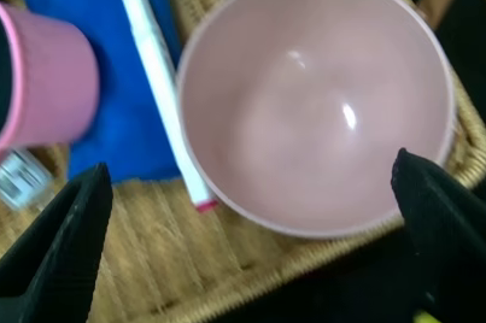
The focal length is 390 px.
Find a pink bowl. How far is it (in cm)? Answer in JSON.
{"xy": [315, 82], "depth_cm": 26.3}
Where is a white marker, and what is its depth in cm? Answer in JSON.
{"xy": [146, 31], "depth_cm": 24.4}
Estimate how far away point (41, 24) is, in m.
0.22
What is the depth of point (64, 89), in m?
0.23
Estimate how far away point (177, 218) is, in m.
0.28
